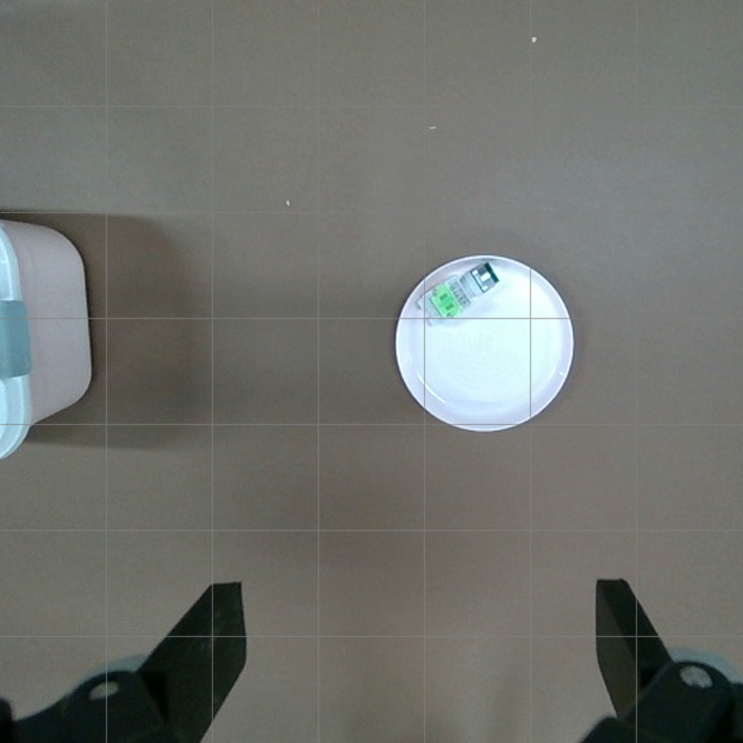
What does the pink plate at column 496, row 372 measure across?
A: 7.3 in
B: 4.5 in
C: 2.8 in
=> A
